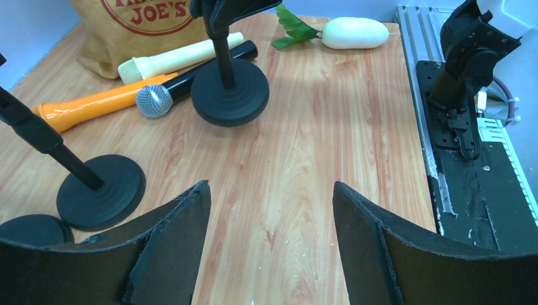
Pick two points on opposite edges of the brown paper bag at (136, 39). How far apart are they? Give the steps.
Physical span ≈ 21.6 cm
Opposite edges: (85, 39), (204, 39)
Span in pixels = 204 − 85 = 119 px
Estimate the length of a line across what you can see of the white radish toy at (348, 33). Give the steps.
Physical span ≈ 20.2 cm
Opposite edges: (284, 27), (387, 38)
Span in pixels = √((387 − 284)² + (38 − 27)²) = 104 px
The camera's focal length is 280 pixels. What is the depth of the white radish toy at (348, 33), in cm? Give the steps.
Distance from the camera = focal length × physical span ÷ span in pixels = 280 × 20.2 ÷ 104 = 54.4 cm
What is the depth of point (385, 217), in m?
0.10
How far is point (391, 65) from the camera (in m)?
0.52
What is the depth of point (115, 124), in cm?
43.9
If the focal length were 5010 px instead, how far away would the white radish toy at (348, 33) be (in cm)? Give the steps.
Distance from the camera = focal length × physical span ÷ span in pixels = 5010 × 20.2 ÷ 104 = 973.1 cm
